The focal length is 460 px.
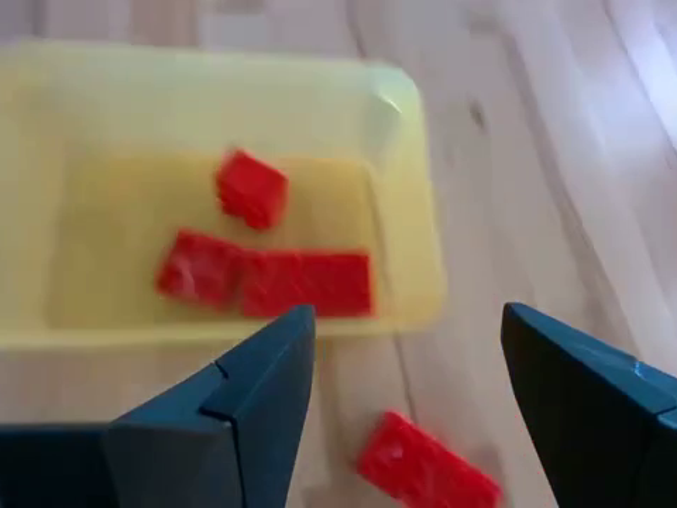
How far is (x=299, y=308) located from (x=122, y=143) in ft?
0.643

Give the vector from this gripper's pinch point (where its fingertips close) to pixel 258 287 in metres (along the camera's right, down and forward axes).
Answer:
(-0.057, -0.002, 0.113)

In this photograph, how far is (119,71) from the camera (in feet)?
0.694

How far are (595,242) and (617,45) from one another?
17.2cm

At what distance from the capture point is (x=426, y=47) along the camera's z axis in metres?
0.311

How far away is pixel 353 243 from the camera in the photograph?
0.257m

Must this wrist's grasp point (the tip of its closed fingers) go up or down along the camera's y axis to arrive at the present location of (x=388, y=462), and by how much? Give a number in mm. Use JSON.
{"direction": "down", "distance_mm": 75}

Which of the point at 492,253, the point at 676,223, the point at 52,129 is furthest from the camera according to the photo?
the point at 676,223

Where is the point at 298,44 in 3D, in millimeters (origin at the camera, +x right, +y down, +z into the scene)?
(-25, -134, 298)

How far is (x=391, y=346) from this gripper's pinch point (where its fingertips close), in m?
0.137

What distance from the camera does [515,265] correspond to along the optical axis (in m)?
0.265

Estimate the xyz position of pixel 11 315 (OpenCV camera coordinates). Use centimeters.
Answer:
(-13.7, 2.6, 20.5)

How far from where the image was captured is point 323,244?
255mm

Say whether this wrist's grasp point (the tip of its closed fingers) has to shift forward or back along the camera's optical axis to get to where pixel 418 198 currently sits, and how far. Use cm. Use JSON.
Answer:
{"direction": "forward", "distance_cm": 10.1}

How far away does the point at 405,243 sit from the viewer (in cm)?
22.8

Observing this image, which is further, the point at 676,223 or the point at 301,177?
the point at 676,223

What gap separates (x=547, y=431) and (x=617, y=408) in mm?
25

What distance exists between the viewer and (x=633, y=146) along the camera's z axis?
306mm

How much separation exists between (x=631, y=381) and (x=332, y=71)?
18.9 centimetres

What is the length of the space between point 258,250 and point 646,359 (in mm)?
229

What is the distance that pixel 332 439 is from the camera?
0.732 ft

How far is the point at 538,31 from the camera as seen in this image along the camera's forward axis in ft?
1.080

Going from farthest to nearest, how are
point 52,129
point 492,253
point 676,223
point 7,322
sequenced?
point 676,223 → point 492,253 → point 52,129 → point 7,322

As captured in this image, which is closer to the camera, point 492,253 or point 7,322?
point 7,322

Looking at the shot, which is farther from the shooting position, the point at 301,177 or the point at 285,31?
the point at 285,31

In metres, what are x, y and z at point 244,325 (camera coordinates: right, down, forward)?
(-0.046, 0.035, 0.234)

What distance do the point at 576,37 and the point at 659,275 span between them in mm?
189
